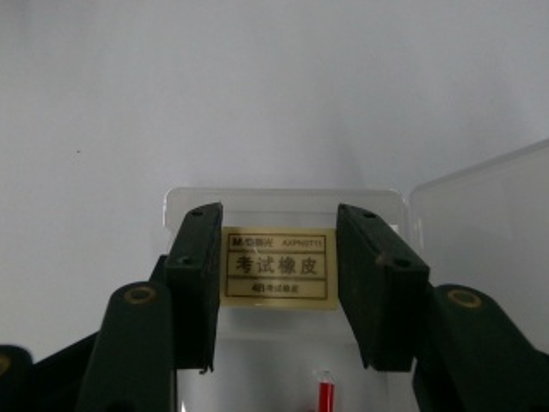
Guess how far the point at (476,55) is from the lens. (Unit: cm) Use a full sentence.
Relative to the camera, the point at (476,55) sits at a depth of 15.3 centimetres.

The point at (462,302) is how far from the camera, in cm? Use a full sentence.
The distance between the lens and the point at (462,302) is 6.9 centimetres.

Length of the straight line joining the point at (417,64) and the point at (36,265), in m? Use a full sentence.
The point at (36,265) lies at a distance from the point at (417,64) of about 0.162 metres.

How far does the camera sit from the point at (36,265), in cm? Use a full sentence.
The depth of the point at (36,265) is 12.5 centimetres.

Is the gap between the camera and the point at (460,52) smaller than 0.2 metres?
Yes.

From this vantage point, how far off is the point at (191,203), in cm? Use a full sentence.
The point at (191,203) appears at a camera distance of 13.3 centimetres.

